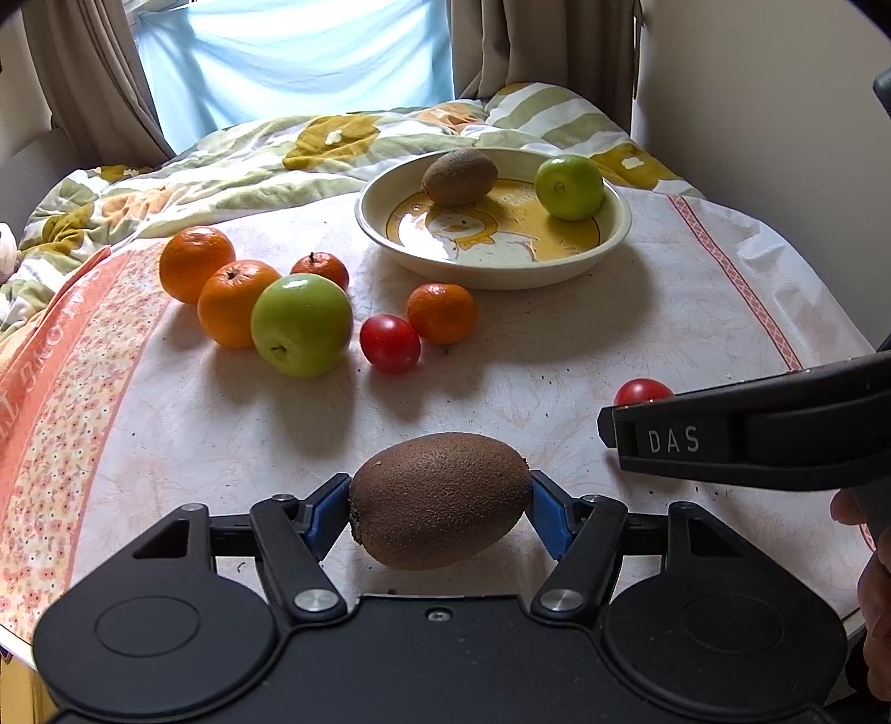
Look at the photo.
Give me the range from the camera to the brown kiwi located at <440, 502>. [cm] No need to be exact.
12 cm or so.
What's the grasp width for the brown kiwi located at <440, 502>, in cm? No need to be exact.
Approximately 4 cm.
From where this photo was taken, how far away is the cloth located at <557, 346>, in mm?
It's 227 mm away.
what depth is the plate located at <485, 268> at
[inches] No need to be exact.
9 in or so.
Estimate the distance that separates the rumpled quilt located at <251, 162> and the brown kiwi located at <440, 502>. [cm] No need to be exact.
About 110 cm, straight-line.
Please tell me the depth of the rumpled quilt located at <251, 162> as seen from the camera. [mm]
That's 888 mm.
